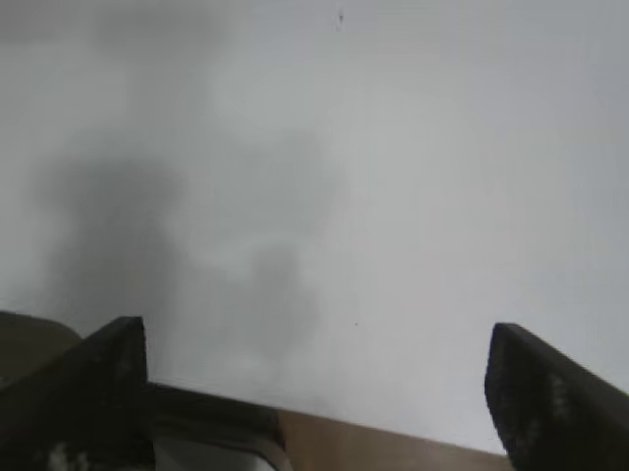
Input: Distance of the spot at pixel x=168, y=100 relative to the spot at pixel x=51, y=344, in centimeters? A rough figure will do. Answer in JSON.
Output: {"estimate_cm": 16}
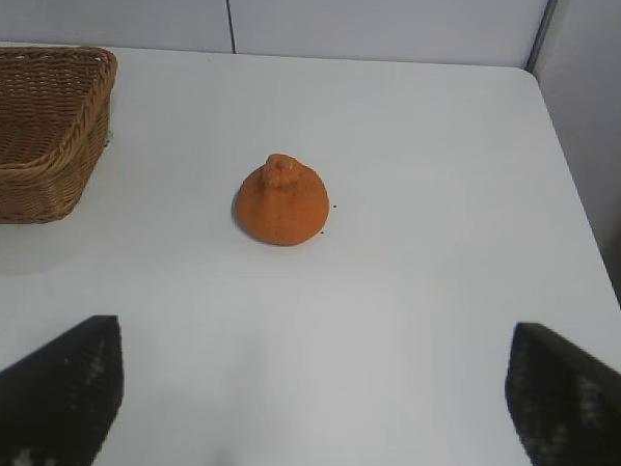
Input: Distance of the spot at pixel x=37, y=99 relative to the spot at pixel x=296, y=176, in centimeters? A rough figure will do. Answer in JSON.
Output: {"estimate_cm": 30}
